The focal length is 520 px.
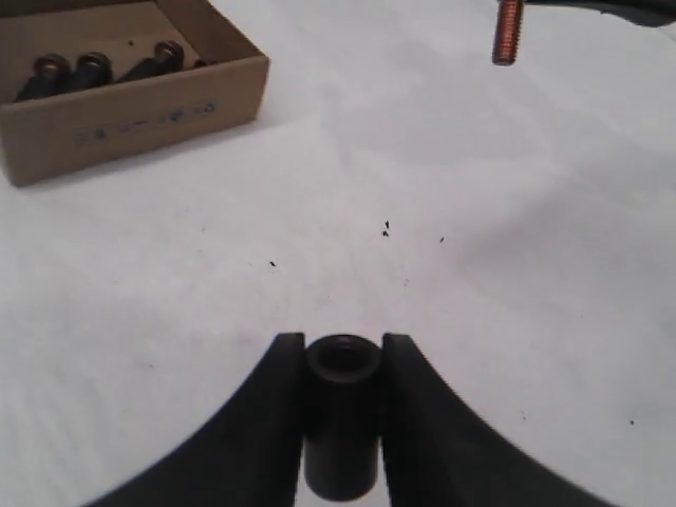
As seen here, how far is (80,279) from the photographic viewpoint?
0.854 ft

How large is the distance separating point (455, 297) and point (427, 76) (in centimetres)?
23.9

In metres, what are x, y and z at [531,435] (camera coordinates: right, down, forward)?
(0.103, 0.109, 0.280)

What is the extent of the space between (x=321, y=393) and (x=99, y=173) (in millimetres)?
251

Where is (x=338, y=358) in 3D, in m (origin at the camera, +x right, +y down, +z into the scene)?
(0.000, 0.027, 0.110)

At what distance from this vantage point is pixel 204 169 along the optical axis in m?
0.329

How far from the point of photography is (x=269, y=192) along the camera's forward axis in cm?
33.4

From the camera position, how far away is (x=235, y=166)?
339 mm

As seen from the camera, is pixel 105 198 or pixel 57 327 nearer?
pixel 57 327

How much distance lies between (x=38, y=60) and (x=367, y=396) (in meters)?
0.333

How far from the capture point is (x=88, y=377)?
0.233 m

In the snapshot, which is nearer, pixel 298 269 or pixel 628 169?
pixel 298 269

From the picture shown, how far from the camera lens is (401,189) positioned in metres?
0.372

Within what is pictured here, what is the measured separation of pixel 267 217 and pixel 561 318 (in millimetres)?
200

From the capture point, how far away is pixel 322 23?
1.579ft

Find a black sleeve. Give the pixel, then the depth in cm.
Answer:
(342, 408), 10.2 cm

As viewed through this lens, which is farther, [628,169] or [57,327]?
[628,169]

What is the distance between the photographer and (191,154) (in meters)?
0.333
